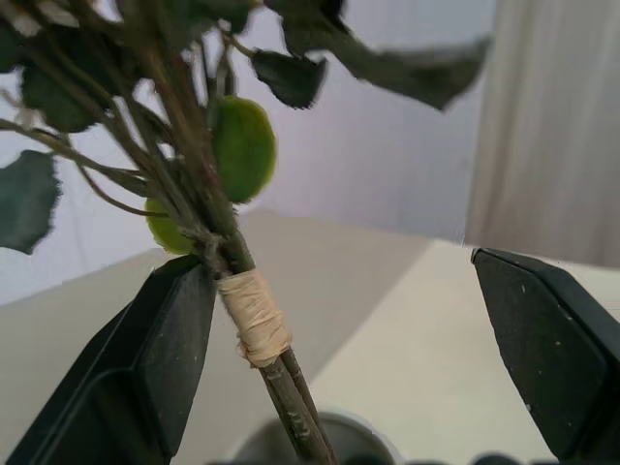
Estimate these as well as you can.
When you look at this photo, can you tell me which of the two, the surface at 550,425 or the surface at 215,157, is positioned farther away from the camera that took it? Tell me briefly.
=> The surface at 215,157 lies farther out.
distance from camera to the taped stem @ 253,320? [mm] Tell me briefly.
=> The camera is 96 mm from the taped stem @ 253,320.
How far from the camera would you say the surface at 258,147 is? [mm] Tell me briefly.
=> Close to 101 mm.
